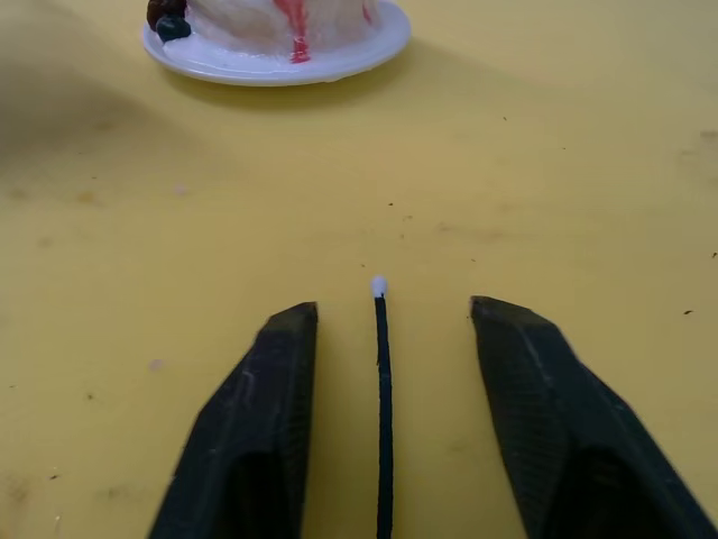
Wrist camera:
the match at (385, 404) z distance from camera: 0.093 meters
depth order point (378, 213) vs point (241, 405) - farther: Point (378, 213)
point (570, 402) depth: 0.064 meters
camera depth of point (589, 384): 0.066 meters
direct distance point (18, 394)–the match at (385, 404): 0.083 meters
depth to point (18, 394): 0.099 meters
